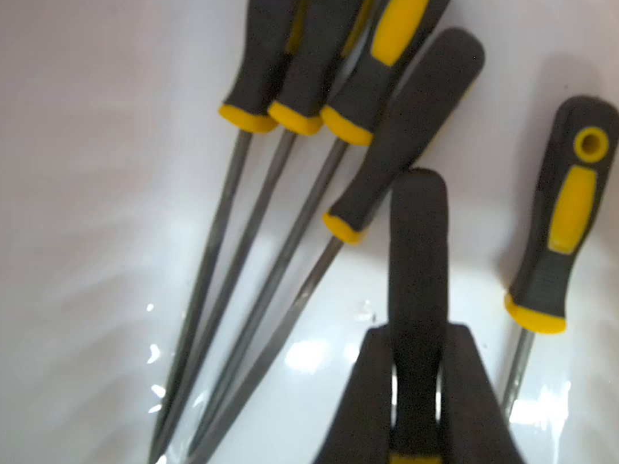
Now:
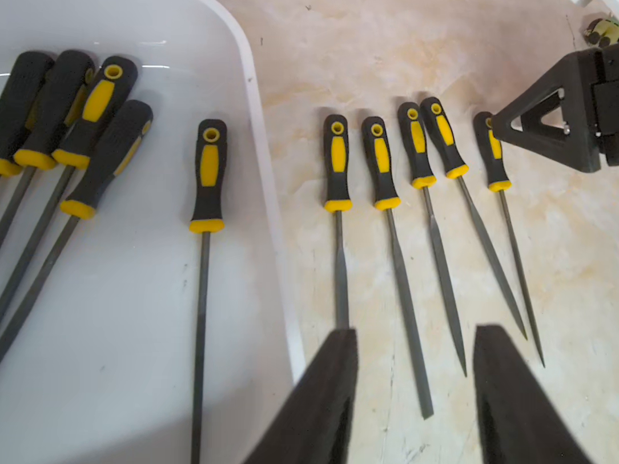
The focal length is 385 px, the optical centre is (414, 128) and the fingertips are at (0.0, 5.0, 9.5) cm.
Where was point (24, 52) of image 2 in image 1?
out of view
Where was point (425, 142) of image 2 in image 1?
out of view
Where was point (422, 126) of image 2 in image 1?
out of view
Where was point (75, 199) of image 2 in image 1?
[341, 215]
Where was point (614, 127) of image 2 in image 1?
out of view
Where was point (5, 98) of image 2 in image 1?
out of view
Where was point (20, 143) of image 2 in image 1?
[277, 82]
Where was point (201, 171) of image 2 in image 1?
[551, 220]
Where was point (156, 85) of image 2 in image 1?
out of view
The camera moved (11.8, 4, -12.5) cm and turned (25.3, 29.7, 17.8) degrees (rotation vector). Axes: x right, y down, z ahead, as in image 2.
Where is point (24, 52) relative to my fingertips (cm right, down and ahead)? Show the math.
Same point in image 1: out of view, so can't triangulate
Estimated depth: about 20.8 cm
Right of the camera: about -21.1 cm
Down from the camera: about -3.9 cm
From the fingertips = (right, down, depth) - fingertips = (-21.1, -3.9, 20.8) - (0.0, 5.0, 9.5) = (-21.1, -8.9, 11.3) cm
Is that point where the fingertips would close? no
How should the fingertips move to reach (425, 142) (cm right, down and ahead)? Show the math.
Same point in image 1: out of view, so can't triangulate
Estimated depth: about 28.3 cm
Right of the camera = (x - centre x) * depth / focal length = (425 - 414) * 28.3 / 385 = 0.8 cm
Down from the camera = (y - centre y) * depth / focal length = (142 - 128) * 28.3 / 385 = 1.0 cm
From the fingertips = (right, down, depth) - fingertips = (0.8, 1.0, 28.3) - (0.0, 5.0, 9.5) = (0.8, -4.0, 18.8) cm
Is that point where the fingertips would close? no
